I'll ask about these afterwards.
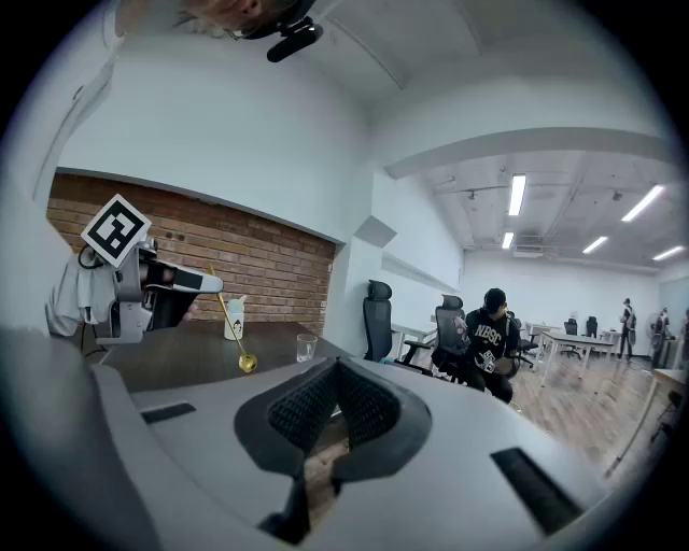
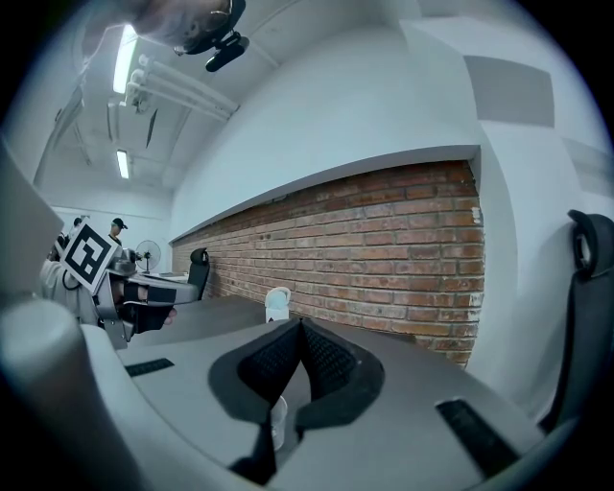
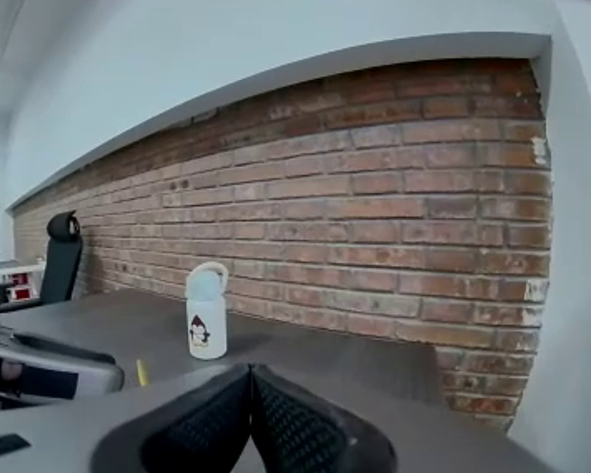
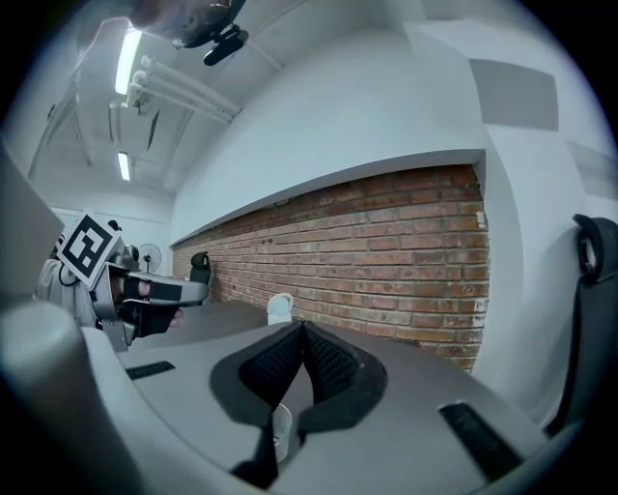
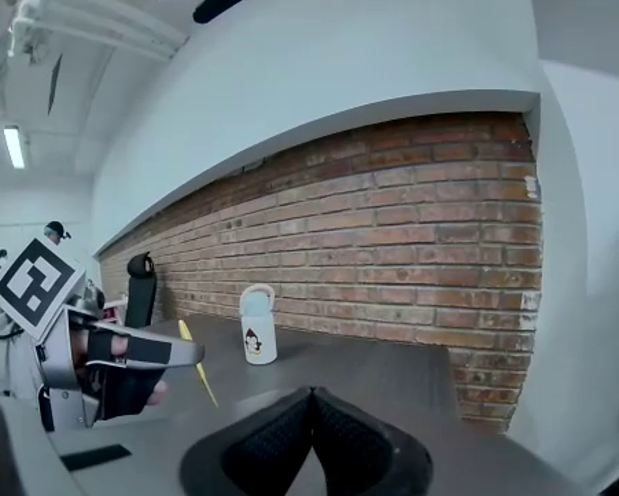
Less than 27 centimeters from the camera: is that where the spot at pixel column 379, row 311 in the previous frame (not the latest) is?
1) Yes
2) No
2
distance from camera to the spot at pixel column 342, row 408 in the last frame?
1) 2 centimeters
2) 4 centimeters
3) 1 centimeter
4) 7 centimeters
4
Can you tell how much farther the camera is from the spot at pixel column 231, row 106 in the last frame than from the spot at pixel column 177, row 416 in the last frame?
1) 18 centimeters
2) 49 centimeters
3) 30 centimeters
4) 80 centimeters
2
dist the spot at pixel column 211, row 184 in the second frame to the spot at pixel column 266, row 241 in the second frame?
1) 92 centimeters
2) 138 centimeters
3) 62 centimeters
1
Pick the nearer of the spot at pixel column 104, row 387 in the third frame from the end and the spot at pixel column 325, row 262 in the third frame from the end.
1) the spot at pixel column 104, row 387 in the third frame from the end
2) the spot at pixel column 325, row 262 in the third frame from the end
1
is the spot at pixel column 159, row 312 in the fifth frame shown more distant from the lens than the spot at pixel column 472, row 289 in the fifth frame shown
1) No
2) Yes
2
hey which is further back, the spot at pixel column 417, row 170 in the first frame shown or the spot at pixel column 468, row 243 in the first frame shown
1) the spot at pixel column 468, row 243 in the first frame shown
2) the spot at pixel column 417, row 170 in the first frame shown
1
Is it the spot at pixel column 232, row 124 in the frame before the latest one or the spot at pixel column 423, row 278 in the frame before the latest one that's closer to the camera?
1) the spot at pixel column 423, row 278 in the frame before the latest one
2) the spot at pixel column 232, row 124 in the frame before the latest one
1
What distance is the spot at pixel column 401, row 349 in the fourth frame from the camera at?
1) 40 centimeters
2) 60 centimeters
1
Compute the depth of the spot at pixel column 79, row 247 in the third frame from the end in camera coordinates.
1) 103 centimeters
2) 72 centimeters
1
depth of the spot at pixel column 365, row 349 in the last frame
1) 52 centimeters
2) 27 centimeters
1
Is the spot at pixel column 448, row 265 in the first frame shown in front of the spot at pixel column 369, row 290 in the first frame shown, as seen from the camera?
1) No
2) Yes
1
